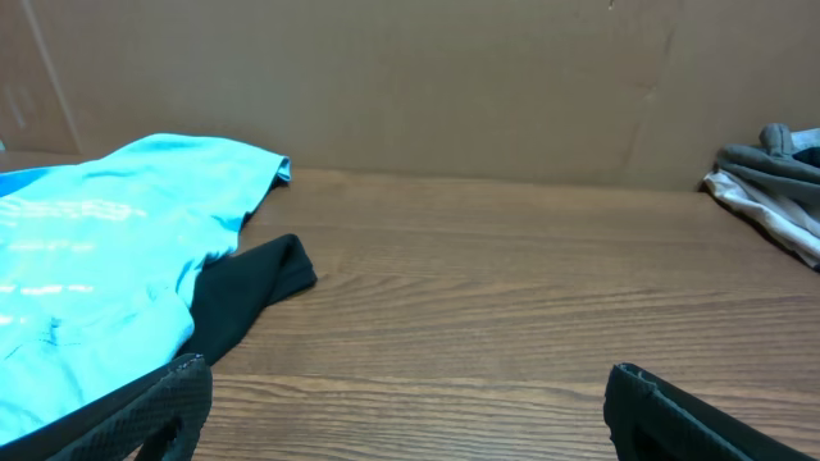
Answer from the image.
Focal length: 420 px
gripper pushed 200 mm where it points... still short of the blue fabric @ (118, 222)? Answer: yes
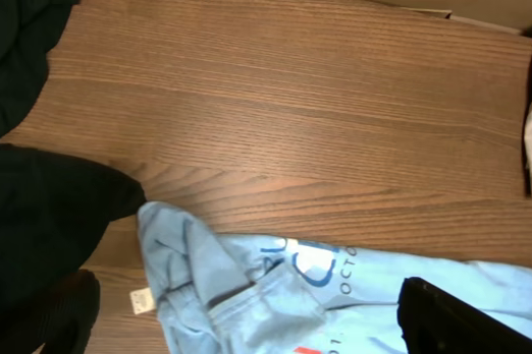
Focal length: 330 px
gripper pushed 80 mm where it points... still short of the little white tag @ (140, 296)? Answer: yes
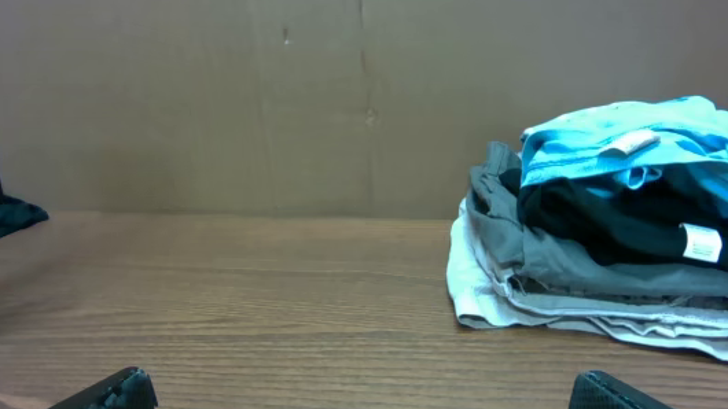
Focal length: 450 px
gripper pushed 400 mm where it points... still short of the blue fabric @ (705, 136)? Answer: no
